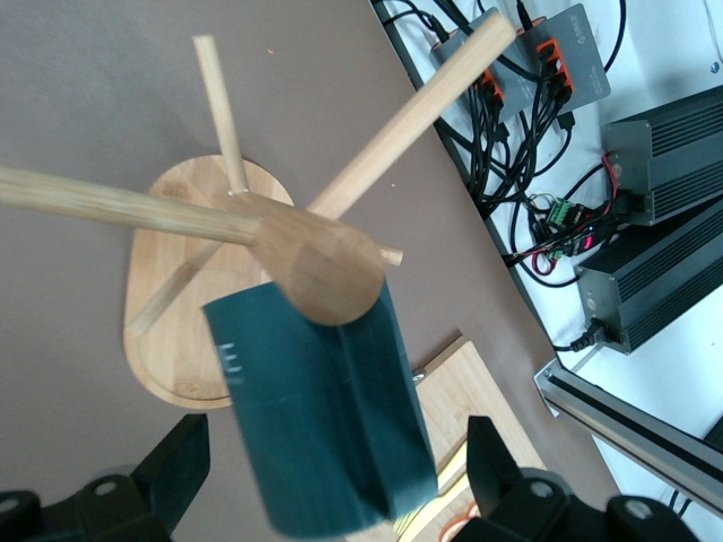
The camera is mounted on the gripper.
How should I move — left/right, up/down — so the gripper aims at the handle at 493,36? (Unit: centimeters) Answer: 4.5 right, 13.1 up
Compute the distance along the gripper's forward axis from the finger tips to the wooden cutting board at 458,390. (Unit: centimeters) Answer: 31.4
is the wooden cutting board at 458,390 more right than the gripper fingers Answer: Yes
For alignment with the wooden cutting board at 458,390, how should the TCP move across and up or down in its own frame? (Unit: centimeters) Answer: 11.3 right, 9.2 down
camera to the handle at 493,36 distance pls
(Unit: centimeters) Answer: 11.8
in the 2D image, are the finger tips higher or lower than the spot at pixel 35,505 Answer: Higher
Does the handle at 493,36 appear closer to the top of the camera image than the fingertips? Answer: Yes
